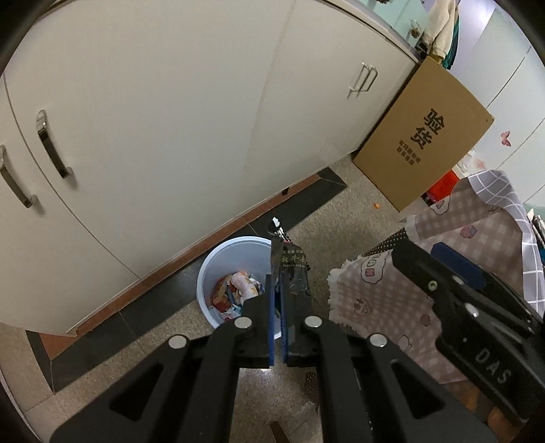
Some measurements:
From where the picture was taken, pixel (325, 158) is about 89.4 cm away.
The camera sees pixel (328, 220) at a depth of 93.9 cm.
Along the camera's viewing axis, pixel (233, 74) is 25.0 cm out.
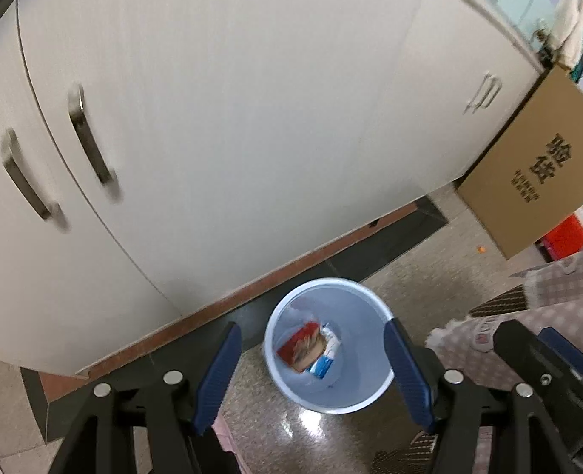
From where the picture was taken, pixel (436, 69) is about 31.5 cm away.
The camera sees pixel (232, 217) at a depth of 38.7 cm.
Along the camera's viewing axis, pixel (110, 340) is 44.8 cm out.
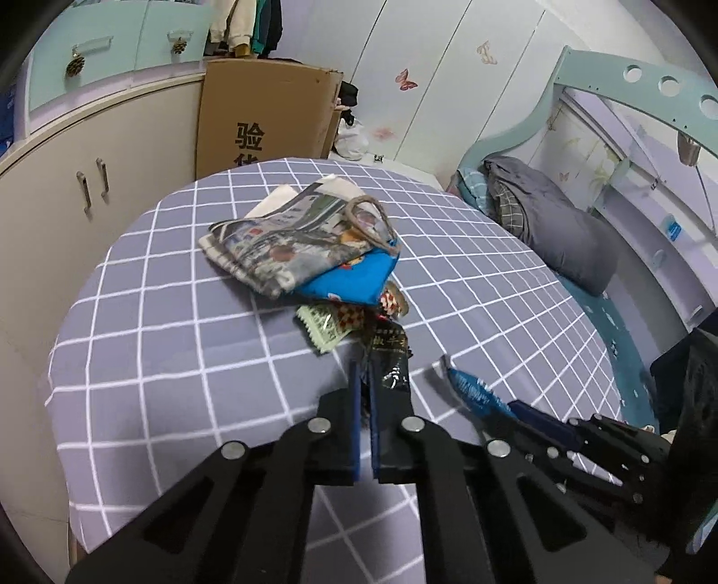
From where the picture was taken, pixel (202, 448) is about 10.2 cm away.
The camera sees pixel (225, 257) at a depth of 16.5 cm.
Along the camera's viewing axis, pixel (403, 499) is 11.4 cm out.
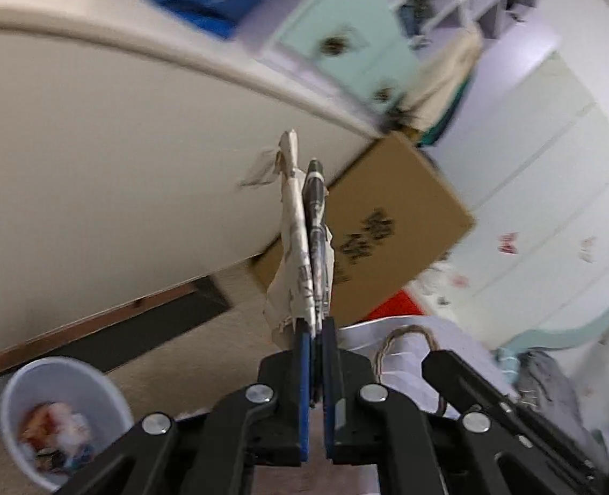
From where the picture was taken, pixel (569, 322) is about 147.1 cm away.
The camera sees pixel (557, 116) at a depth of 131.6 cm.
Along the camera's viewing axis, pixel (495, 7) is 100.1 cm out.
